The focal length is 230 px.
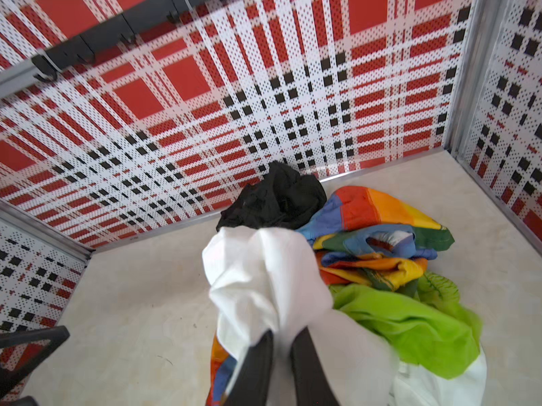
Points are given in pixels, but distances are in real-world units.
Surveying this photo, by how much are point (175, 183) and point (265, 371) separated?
67.8cm

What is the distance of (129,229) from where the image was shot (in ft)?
2.63

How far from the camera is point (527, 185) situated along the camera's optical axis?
1.329 ft

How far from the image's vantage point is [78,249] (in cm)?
82.4

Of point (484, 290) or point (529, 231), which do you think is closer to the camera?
point (484, 290)

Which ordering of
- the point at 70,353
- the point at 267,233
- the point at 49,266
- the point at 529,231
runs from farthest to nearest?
the point at 49,266, the point at 70,353, the point at 529,231, the point at 267,233

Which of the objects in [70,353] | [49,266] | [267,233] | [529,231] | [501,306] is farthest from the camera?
[49,266]

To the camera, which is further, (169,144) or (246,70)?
(169,144)

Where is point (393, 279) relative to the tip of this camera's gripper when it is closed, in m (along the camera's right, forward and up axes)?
(0.152, 0.188, -0.043)

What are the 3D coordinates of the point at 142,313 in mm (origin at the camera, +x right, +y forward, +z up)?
(-315, 584, -255)

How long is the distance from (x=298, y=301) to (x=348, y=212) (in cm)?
34.3

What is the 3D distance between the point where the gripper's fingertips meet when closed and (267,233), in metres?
0.04

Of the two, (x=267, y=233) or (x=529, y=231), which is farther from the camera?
(x=529, y=231)

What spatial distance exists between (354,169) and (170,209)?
0.59m

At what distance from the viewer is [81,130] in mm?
536

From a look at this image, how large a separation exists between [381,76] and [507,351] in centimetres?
49.4

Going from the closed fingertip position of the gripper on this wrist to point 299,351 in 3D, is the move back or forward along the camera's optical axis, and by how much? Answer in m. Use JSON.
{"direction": "back", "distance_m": 0.024}

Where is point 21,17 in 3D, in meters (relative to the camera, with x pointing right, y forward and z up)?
(-0.399, 0.384, 0.281)

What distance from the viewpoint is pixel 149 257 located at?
27.54 inches

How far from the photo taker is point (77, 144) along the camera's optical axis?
565 mm

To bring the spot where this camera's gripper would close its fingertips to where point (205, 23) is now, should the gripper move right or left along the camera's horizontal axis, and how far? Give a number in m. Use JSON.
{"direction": "left", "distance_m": 0.119}

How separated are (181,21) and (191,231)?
493mm

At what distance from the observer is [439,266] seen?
0.40m

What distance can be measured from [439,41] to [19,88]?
0.79 metres

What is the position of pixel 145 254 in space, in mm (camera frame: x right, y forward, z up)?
(-376, 714, -144)

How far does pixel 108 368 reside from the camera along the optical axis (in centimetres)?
52.8

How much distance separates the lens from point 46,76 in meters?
0.42
